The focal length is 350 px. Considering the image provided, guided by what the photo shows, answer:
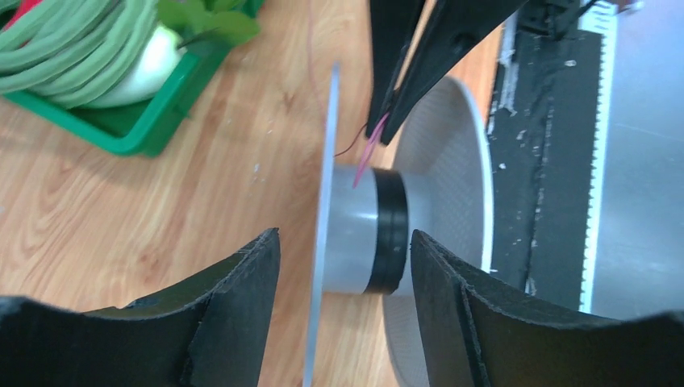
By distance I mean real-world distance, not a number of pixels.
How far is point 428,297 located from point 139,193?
0.295 meters

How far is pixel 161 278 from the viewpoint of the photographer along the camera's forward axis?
0.301m

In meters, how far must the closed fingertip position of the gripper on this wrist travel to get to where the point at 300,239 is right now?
0.178

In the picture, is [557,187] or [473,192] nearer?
[473,192]

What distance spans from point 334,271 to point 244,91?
0.231 meters

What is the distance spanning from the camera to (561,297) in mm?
329

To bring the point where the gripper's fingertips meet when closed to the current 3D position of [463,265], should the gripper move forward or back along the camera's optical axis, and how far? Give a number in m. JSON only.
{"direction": "back", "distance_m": 0.044}

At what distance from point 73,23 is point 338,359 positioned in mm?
327

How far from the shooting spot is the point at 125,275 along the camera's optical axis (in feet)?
0.979

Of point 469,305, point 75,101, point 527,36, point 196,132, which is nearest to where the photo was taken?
point 469,305

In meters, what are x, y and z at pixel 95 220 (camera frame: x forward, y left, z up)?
(0.305, 0.223, -0.021)

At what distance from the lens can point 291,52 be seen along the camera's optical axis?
0.359m

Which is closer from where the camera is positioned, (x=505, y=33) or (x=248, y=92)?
(x=248, y=92)

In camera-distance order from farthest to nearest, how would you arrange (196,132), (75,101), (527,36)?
(527,36)
(196,132)
(75,101)

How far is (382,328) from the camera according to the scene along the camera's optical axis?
0.312 metres

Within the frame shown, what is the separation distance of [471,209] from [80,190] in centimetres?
33.2

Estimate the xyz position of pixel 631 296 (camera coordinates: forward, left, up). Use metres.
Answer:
(0.337, -0.278, -0.097)

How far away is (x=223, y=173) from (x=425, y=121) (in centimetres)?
19.8

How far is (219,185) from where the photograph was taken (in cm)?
32.3

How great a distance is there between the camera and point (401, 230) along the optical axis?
19.1 cm

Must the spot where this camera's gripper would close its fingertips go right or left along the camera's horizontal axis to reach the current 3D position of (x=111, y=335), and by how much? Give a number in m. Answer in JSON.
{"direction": "left", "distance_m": 0.029}

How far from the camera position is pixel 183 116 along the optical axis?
0.327m

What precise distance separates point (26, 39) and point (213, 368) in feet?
0.996

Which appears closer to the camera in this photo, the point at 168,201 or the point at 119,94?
the point at 119,94

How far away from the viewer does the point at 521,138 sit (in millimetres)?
363

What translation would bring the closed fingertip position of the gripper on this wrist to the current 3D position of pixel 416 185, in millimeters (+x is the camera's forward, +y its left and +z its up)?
(54, -41, 24)

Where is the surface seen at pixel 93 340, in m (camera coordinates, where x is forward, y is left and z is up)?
(0.044, 0.032, -0.018)
